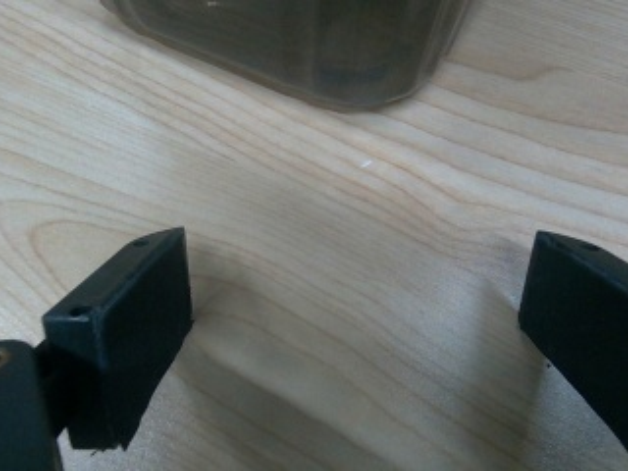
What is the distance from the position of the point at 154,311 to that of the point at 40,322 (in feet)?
0.150

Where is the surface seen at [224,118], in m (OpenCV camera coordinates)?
(-0.027, -0.036, 0.131)

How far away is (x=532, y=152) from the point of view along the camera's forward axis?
12.4 centimetres

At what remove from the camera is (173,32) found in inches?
5.52

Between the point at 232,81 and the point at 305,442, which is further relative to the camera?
the point at 232,81

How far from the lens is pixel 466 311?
0.334ft

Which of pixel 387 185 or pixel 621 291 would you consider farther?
pixel 387 185

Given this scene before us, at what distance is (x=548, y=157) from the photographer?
0.123 metres

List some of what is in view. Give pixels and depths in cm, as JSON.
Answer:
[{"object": "box", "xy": [311, 48], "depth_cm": 11.8}]

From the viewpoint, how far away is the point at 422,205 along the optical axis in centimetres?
11.6

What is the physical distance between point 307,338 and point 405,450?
3.1 cm

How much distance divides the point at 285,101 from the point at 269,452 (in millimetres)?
99

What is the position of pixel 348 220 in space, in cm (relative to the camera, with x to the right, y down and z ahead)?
(0.9, -0.4, 11.4)

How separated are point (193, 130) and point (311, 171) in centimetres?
3.9

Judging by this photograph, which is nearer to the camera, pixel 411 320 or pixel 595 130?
pixel 411 320

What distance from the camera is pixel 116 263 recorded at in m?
0.074

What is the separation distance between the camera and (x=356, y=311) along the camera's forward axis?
0.102m

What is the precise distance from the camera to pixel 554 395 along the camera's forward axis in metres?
0.093
